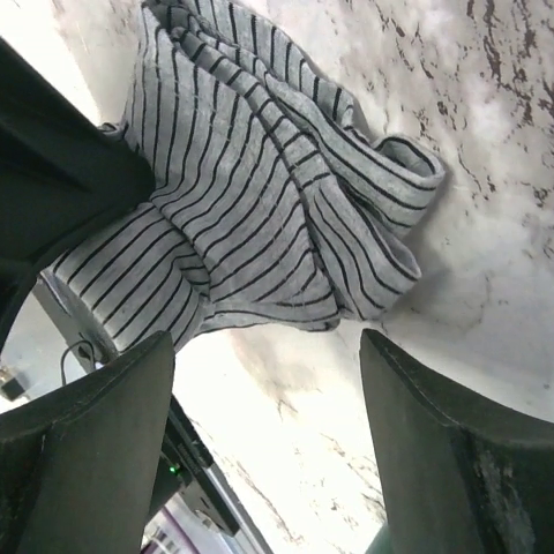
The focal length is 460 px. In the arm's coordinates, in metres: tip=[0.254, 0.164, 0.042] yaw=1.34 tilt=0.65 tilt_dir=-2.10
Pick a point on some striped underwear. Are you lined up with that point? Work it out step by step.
Striped underwear: at (277, 218)
Where the gripper would land if lowered straight down: (288, 317)
Offset right in the picture ≈ -0.009 m
Offset up in the picture ≈ 0.033 m
Picture right, in the arm's axes = (cos(yaw), sin(yaw)) = (cos(1.34), sin(1.34)) = (0.229, 0.973)
Picture up, in the arm's axes = (-sin(yaw), cos(yaw)) = (-0.973, 0.229)
Move = offset right * picture right + offset up * picture up = -0.009 * (0.229, 0.973) + 0.033 * (-0.973, 0.229) = (-0.034, -0.001) m
Target = tip + move = (0.254, 0.164) + (-0.034, -0.001) = (0.220, 0.163) m
Distance to move = sqrt((-0.034)^2 + (-0.001)^2) = 0.034 m
Lined up (within 0.02 m)? 0.034 >= 0.02, so no
